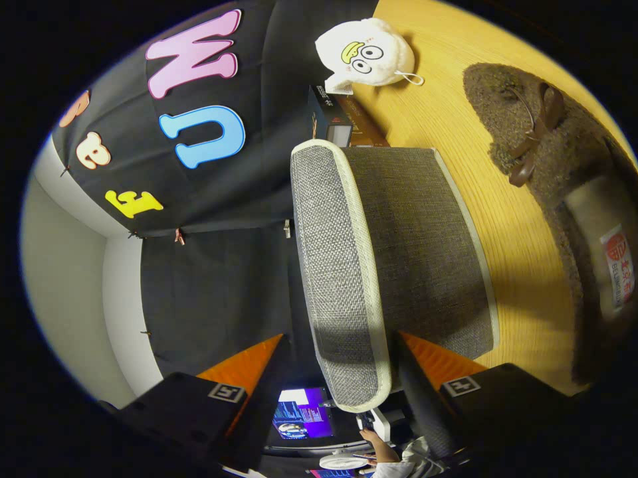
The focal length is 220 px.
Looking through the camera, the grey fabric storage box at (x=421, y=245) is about 17 centimetres away.
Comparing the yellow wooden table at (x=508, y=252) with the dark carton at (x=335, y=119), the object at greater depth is the dark carton.
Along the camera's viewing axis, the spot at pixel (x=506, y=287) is 15 centimetres out.
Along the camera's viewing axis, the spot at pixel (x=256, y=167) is 86 centimetres out.
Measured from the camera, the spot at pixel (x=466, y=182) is 20 centimetres away.
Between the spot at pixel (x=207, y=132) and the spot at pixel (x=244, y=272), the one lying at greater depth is the spot at pixel (x=244, y=272).
